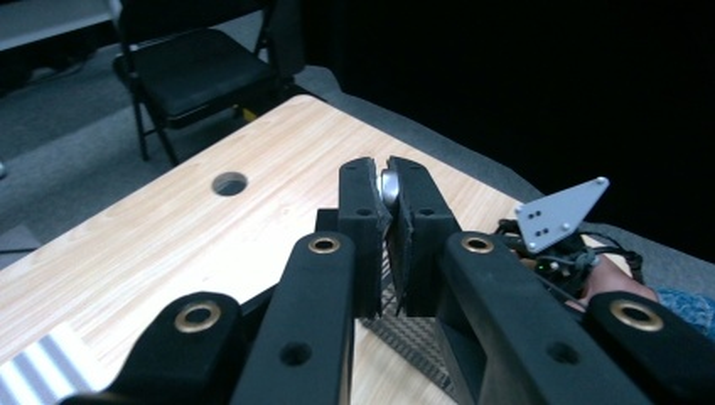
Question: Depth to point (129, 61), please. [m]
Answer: Roughly 0.91 m.

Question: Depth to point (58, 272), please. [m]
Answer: Roughly 0.42 m.

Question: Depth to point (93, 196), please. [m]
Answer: Roughly 1.33 m.

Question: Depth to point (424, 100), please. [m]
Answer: Roughly 1.32 m.

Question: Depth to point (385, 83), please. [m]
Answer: Roughly 1.39 m.

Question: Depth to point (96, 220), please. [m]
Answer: Roughly 0.47 m.

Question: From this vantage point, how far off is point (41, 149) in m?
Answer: I'd say 1.48 m.

